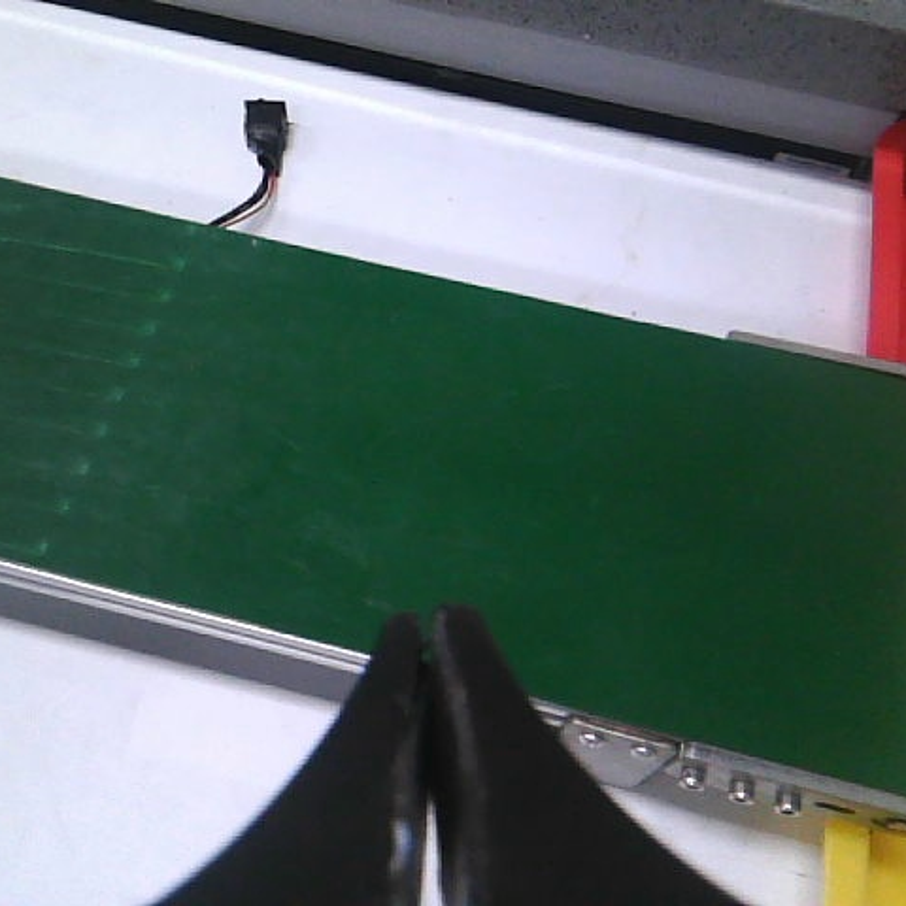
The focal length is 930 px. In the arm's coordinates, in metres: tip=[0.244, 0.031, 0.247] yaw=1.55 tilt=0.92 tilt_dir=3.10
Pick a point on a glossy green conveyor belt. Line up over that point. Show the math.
Glossy green conveyor belt: pixel (312, 444)
Spot straight below the gripper: (433, 870)
Error right in the image ~ -0.040 m
Error up in the image ~ 0.131 m
Image right, in the arm's axes = (cos(yaw), sin(yaw)) = (cos(1.55), sin(1.55)) = (0.021, 1.000)
Image up, in the arm's axes = (-sin(yaw), cos(yaw)) = (-1.000, 0.021)
Move = error right * image right + error up * image up = -0.040 * (0.021, 1.000) + 0.131 * (-1.000, 0.021) = (-0.132, -0.037) m
Target = tip + move = (0.244, 0.031) + (-0.132, -0.037) = (0.112, -0.006) m
Length of the move = sqrt((-0.132)**2 + (-0.037)**2) = 0.137 m
Lined up to begin with (within 0.02 m)? 0.137 >= 0.02, so no
